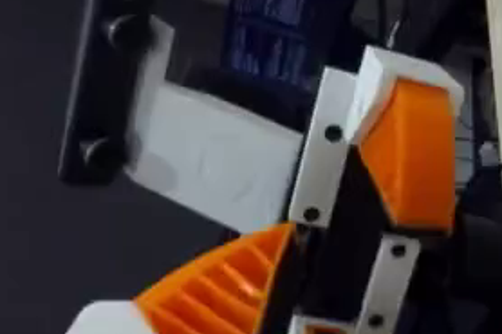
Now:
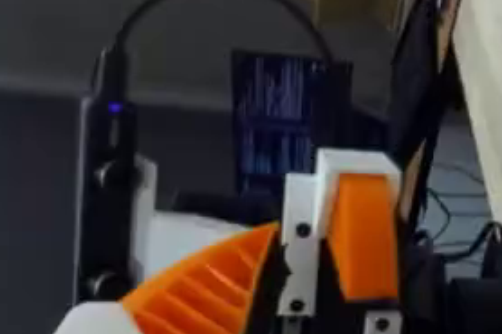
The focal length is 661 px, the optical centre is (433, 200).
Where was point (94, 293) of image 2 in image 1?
[85, 158]
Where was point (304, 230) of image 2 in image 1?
[334, 133]
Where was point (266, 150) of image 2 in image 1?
[256, 50]
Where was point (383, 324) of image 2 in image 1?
[399, 250]
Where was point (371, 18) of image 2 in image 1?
out of view
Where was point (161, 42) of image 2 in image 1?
out of view
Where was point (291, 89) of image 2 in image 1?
out of view
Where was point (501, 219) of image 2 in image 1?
out of view
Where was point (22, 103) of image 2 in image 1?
out of view
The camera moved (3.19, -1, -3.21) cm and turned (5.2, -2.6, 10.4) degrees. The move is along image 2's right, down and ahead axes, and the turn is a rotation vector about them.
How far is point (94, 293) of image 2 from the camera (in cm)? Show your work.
Same point in image 1: (85, 158)
Lens distortion: small
Without the rotation = (85, 158) rotated by (-5.2, 2.6, -10.4) degrees = (125, 278)
Parallax in x = 125 - 94 = 31 px
Pixels from centre = 125 - 433 = -308 px
Depth = (focal length · move right - pixels from centre · move ahead) / parallax = (661 · 3.19 - (-308) · (-3.21)) / 31 = (2108.59 - 988.68) / 31 = 1119.91 / 31 = 36.1 cm
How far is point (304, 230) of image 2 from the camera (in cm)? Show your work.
Same point in image 1: (334, 133)
Lens distortion: small
Without the rotation = (334, 133) rotated by (-5.2, 2.6, -10.4) degrees = (360, 209)
Parallax in x = 360 - 304 = 56 px
Pixels from centre = 360 - 433 = -73 px
Depth = (focal length · move right - pixels from centre · move ahead) / parallax = (661 · 3.19 - (-73) · (-3.21)) / 56 = (2108.59 - 234.33) / 56 = 1874.26 / 56 = 33.5 cm
